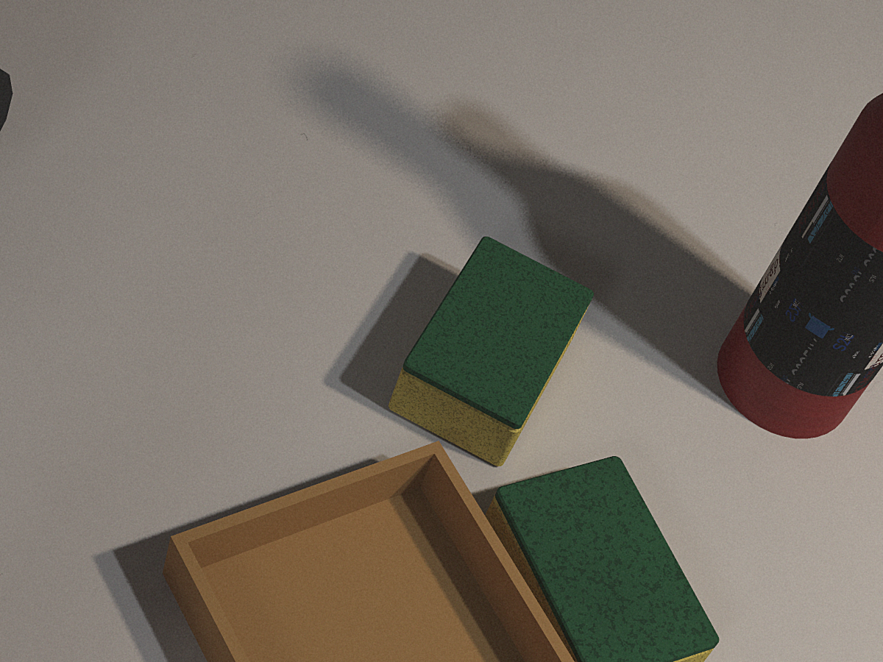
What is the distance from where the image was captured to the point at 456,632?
0.84 metres

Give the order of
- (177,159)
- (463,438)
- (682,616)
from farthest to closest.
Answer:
1. (177,159)
2. (463,438)
3. (682,616)

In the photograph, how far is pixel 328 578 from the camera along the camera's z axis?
2.757 ft

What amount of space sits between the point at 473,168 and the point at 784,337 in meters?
0.21

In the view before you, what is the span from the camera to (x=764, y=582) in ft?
2.95

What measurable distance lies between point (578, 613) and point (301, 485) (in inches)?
5.80

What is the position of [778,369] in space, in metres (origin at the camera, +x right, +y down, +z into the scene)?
(0.171, 0.020, 0.925)

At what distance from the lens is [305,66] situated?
1039 millimetres

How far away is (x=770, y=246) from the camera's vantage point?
1.04m

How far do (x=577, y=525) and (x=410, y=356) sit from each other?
0.376 ft

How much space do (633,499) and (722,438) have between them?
0.10 m

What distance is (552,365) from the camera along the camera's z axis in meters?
0.90

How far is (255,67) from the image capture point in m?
1.03

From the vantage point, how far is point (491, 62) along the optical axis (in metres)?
1.08

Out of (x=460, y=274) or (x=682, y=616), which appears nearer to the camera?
(x=682, y=616)

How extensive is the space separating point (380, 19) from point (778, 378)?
0.33 metres

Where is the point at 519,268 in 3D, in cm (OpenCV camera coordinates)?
(4.0, -3.2, 93.1)

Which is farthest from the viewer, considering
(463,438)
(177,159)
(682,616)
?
(177,159)

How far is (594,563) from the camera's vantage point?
847mm

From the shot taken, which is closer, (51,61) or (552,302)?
(552,302)

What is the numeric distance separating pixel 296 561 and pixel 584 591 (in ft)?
0.44

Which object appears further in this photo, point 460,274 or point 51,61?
point 51,61

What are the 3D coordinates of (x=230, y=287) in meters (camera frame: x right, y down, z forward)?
(-0.108, -0.022, 0.932)
